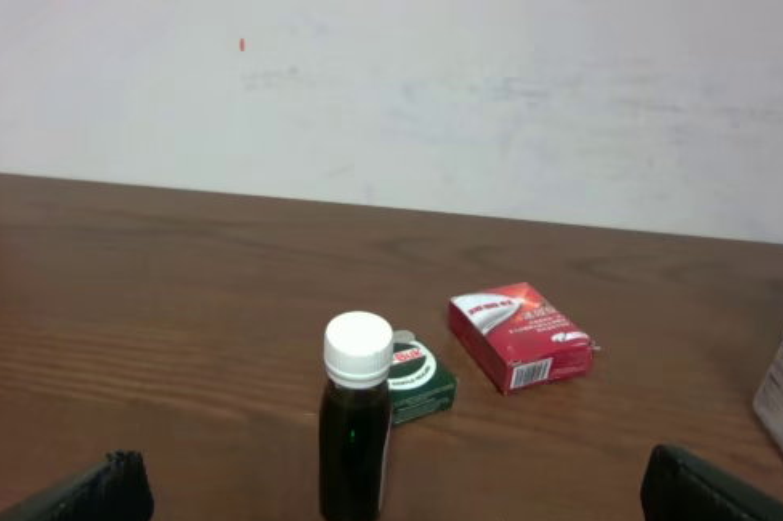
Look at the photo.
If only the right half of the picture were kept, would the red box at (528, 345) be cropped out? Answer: No
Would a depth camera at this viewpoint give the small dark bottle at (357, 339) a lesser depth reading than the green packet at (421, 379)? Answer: Yes
